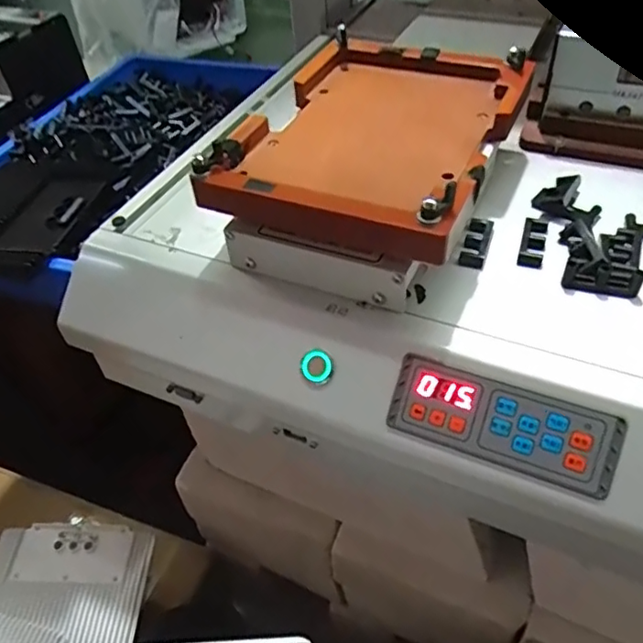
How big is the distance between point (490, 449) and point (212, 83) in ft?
2.37

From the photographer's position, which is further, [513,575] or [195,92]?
[195,92]

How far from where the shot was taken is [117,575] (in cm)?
67.2

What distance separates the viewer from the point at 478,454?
1.025ft

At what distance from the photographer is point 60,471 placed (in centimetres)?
111.4

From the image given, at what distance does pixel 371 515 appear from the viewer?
617 millimetres

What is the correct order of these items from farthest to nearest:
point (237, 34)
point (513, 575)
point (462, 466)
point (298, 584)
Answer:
point (237, 34) → point (298, 584) → point (513, 575) → point (462, 466)

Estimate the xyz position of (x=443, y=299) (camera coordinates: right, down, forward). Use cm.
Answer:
(7.4, -1.4, 35.2)

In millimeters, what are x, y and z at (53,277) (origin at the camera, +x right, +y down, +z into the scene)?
(-243, -40, 529)

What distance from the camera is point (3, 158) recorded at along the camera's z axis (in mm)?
665

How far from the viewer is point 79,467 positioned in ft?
3.70

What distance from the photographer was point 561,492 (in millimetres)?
299

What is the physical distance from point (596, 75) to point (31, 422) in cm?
98.8

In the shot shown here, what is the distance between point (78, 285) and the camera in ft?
1.31

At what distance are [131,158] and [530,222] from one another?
468 millimetres

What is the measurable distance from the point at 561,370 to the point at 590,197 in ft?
0.52

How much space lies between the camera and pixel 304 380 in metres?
0.35

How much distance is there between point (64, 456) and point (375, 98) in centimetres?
95.5

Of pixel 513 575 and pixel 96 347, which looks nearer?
pixel 96 347

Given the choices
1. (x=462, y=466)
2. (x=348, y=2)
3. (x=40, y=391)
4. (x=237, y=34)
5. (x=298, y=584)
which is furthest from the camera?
(x=237, y=34)

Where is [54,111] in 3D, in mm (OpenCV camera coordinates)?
(-329, -259, 720)

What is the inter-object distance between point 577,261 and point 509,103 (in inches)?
4.75

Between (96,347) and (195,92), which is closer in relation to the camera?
(96,347)
